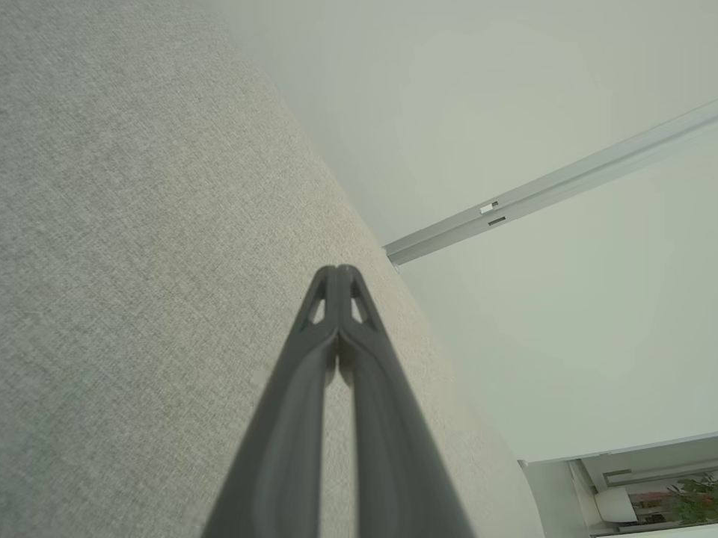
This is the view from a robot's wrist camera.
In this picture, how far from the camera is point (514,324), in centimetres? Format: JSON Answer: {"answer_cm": 90.8}
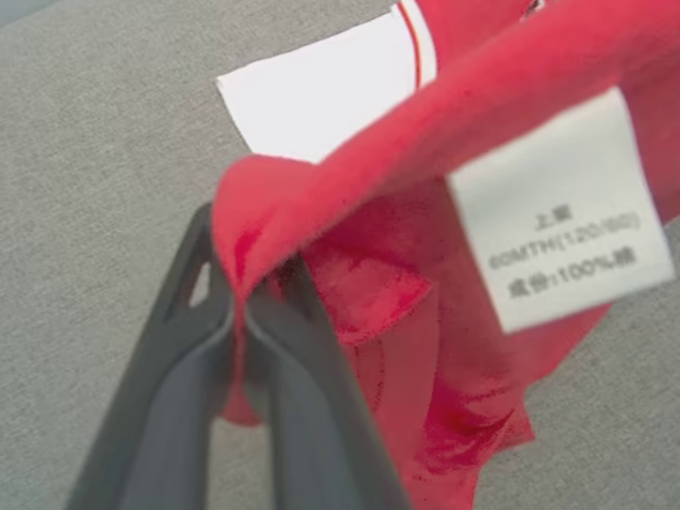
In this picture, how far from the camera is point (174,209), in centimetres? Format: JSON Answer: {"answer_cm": 34.0}
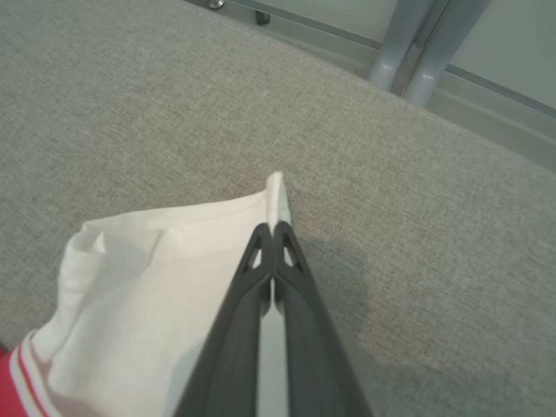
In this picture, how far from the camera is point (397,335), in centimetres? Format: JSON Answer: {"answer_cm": 12.1}
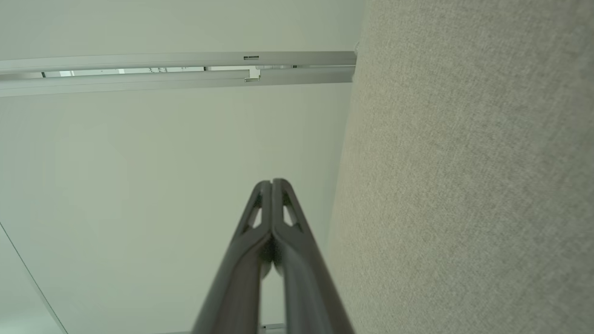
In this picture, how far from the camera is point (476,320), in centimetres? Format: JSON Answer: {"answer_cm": 17.9}
